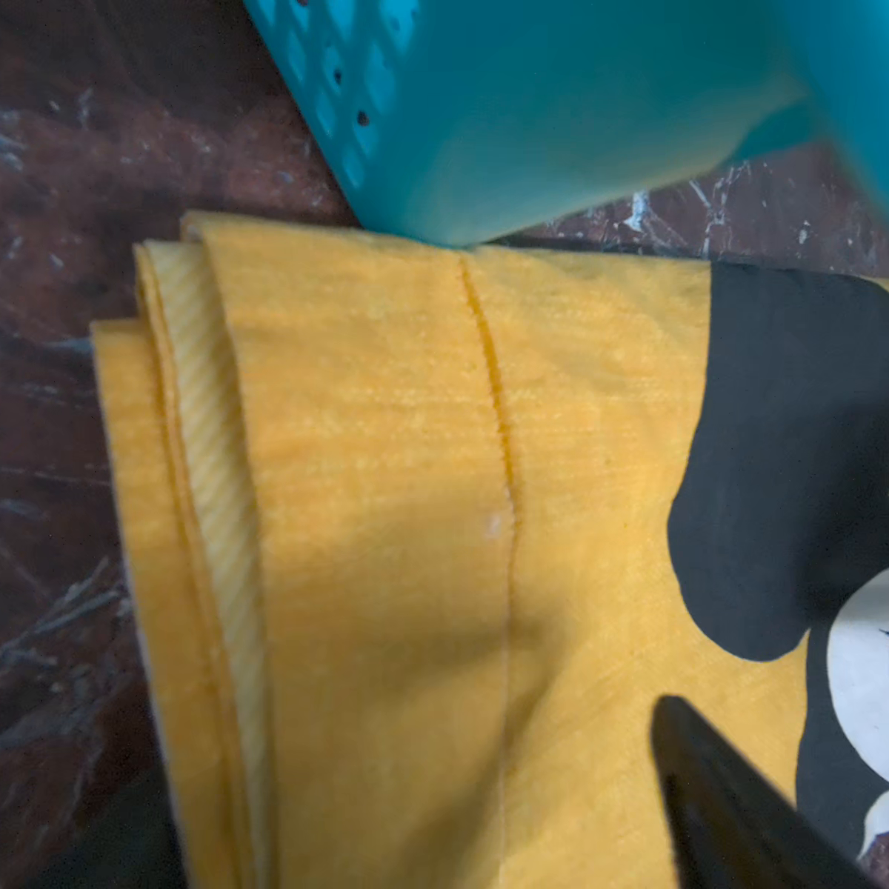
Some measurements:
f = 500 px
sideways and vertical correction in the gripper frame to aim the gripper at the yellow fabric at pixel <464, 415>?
0.1 inches right; 1.9 inches up.
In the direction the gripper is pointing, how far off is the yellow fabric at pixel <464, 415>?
0.9 inches.
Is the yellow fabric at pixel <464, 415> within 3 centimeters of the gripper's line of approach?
Nope.
